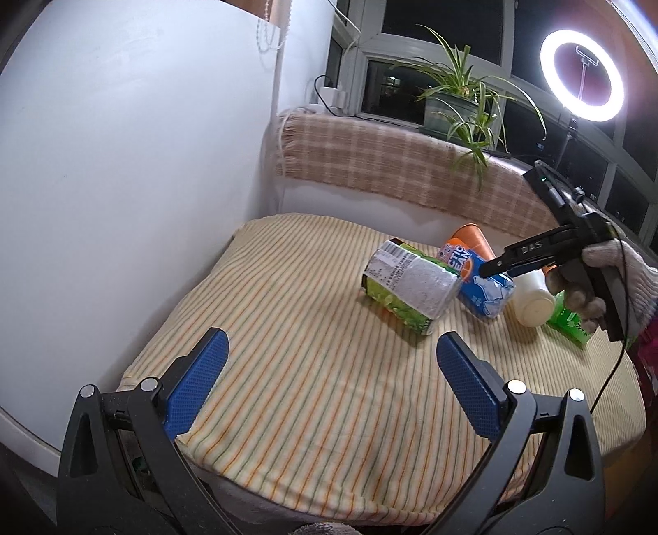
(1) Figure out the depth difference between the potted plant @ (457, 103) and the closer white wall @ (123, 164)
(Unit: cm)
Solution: 24.7 centimeters
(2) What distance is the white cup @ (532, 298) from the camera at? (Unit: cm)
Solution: 27.1 centimeters
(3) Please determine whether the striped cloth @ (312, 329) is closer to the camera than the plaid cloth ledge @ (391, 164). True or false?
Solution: true
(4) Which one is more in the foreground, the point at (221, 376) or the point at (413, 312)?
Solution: the point at (221, 376)
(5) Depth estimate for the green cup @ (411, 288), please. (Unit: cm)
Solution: 24.9 centimeters
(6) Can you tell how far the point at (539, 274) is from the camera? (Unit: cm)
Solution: 29.9 centimeters
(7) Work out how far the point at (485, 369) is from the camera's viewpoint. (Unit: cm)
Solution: 7.3 centimeters
